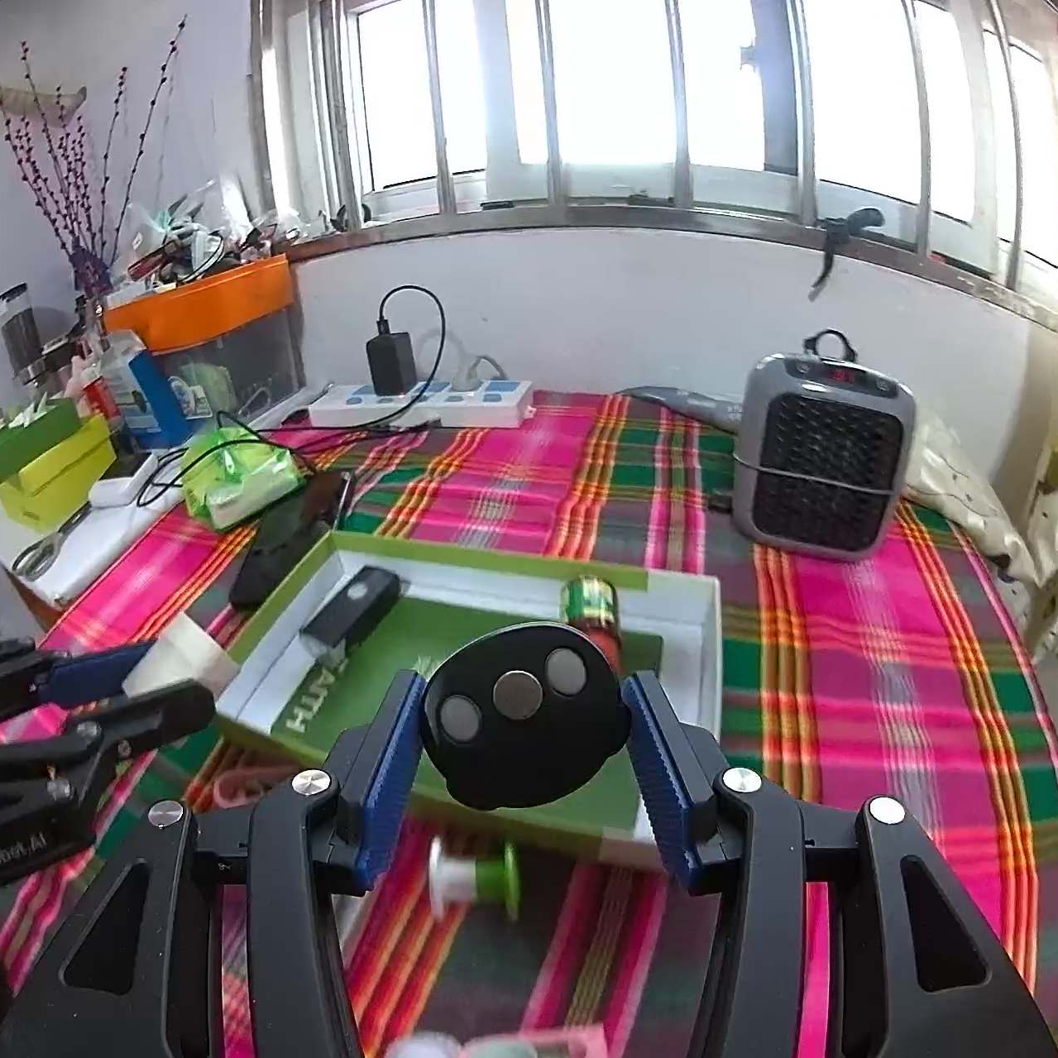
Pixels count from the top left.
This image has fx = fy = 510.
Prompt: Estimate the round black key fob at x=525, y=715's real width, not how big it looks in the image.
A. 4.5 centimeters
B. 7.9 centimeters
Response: A.

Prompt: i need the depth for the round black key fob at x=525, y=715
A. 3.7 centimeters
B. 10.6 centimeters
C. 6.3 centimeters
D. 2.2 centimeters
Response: B.

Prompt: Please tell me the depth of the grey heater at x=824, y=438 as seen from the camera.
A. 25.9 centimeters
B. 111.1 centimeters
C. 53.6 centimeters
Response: A.

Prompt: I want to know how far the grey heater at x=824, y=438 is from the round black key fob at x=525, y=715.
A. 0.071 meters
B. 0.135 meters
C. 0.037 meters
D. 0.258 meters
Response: D.

